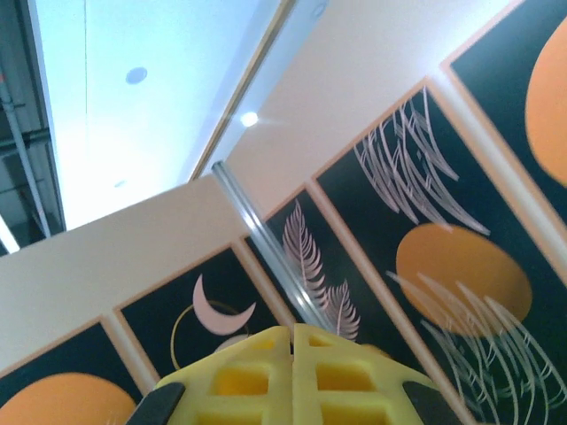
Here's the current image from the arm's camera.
> Of the surface at <208, 295> and the surface at <15, 293>, which has the smaller depth?
(A) the surface at <208, 295>
(B) the surface at <15, 293>
(B)
> How long would a straight line from the surface at <269, 272> to the surface at <357, 201> be?
(A) 0.24 meters
(B) 0.37 meters
(B)
> Work out how far the surface at <509, 184> is from the camera's viewpoint.
(A) 2.34 meters
(B) 0.49 meters
(C) 0.22 meters
(D) 1.07 meters
(B)
> Depth reading at the surface at <53, 241>?
(A) 0.74 meters
(B) 1.37 meters
(A)
> Judge whether the surface at <357, 201> lies more than 0.9 meters away from the camera.
(A) Yes
(B) No
(B)
> Quick one: depth of the surface at <230, 189>?
(A) 0.98 meters
(B) 1.74 meters
(C) 0.55 meters
(A)
